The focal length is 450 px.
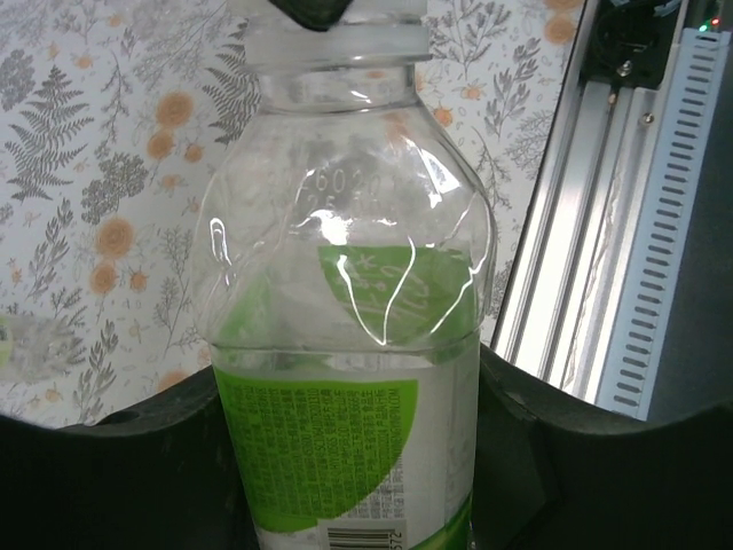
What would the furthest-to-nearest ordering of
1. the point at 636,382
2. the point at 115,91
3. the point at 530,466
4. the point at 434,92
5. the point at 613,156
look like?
the point at 115,91
the point at 434,92
the point at 613,156
the point at 636,382
the point at 530,466

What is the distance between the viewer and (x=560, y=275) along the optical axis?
1.279ft

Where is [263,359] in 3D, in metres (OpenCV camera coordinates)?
(-0.016, 0.013, 0.072)

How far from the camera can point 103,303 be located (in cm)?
43.8

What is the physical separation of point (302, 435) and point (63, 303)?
46.8cm

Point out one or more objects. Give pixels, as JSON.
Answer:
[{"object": "green-labelled clear plastic bottle", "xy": [345, 345]}, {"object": "barcode", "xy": [361, 536]}]

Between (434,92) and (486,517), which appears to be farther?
(434,92)

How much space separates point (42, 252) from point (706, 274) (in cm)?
62.4

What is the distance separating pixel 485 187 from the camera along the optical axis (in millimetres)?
410

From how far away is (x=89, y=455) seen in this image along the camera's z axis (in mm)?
45

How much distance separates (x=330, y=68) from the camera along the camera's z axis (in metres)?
0.065

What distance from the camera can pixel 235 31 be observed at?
0.476 meters

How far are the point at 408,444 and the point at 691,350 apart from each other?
394mm

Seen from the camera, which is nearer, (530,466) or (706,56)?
(530,466)

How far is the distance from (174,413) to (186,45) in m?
0.515

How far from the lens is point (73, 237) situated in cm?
45.5

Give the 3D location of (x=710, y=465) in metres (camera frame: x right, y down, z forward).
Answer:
(0.030, 0.017, 0.039)

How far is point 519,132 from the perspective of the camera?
1.368 feet
